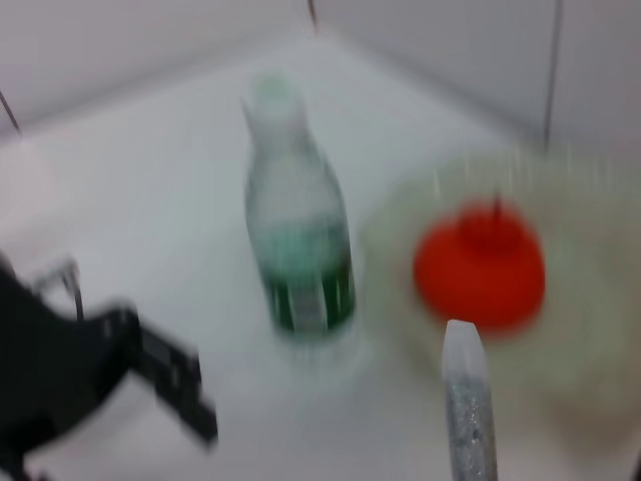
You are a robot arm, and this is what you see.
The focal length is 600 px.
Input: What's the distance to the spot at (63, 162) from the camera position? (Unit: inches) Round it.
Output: 26 in, roughly.
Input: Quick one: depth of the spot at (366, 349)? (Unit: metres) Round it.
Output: 0.41 m from the camera.
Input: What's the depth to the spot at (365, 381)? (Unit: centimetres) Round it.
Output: Depth: 39 cm.
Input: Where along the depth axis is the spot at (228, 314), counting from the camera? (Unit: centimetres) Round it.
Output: Close to 46 cm.
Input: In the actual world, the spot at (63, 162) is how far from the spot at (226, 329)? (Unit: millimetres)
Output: ~335 mm
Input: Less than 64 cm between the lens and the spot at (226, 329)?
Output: Yep
